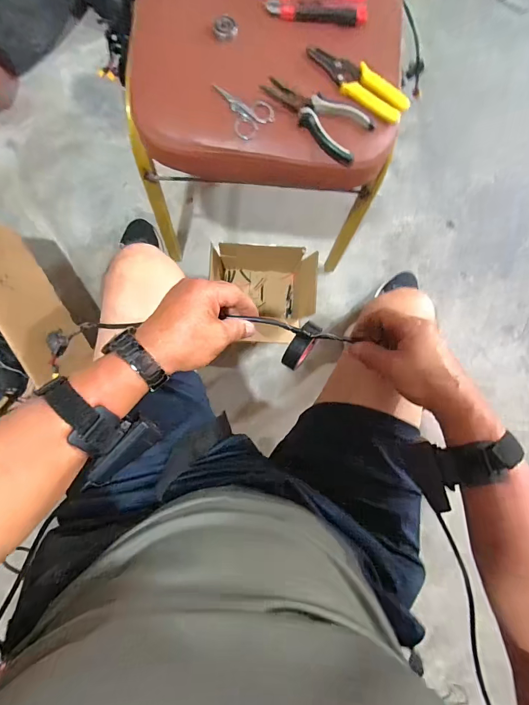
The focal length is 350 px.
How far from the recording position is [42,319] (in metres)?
0.637

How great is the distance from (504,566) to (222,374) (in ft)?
2.147

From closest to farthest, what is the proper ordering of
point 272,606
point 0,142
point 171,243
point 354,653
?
point 354,653, point 272,606, point 171,243, point 0,142

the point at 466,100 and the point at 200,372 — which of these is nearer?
the point at 200,372

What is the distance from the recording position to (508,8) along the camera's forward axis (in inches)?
40.18

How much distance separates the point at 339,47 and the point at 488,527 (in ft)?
2.076

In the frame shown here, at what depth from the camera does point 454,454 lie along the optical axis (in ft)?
1.147

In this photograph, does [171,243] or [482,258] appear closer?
[171,243]

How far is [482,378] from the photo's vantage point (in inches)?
36.35

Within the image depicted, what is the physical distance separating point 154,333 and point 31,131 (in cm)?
95.5

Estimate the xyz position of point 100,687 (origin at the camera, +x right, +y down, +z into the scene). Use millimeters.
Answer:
(-78, 159, 167)

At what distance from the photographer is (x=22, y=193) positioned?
0.874 m

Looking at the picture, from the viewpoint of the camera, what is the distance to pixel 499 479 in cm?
30.6

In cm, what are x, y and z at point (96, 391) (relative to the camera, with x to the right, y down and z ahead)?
(-13.6, 3.2, 28.6)

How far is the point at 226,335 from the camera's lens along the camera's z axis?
13.42 inches

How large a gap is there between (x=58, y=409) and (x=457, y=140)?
3.748ft

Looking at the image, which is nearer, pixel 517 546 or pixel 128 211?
pixel 517 546

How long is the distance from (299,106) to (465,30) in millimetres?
957

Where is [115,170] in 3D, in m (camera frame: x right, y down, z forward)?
(-0.364, -0.442, 0.854)

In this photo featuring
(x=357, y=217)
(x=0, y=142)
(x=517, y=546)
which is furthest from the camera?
(x=0, y=142)

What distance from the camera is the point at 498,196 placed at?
94.7cm

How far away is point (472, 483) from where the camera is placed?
332 mm

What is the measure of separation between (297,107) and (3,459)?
20.12 inches
